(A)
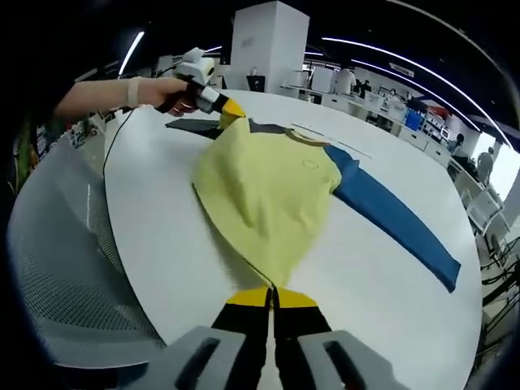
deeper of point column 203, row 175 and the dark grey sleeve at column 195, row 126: dark grey sleeve at column 195, row 126
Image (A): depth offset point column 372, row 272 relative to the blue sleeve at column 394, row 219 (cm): -6
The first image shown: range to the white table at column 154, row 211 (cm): 22
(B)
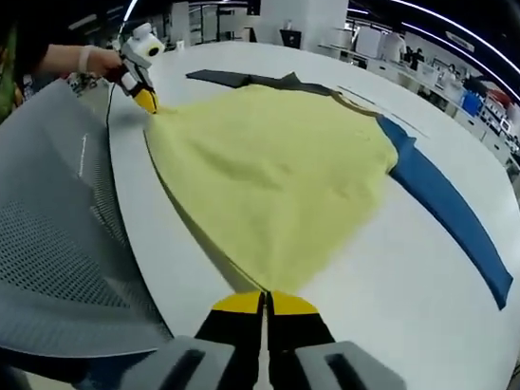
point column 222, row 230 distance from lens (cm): 18
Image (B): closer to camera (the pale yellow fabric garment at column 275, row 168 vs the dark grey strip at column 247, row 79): pale yellow fabric garment
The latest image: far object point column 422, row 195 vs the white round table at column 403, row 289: point column 422, row 195
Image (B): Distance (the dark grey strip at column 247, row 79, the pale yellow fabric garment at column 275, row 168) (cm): 33
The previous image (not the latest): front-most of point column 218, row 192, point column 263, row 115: point column 218, row 192
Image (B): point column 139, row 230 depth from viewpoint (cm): 17
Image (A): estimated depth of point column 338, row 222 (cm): 23
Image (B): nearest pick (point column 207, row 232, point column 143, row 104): point column 207, row 232
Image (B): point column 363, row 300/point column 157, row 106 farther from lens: point column 157, row 106
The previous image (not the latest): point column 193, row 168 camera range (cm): 31
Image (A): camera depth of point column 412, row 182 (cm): 33
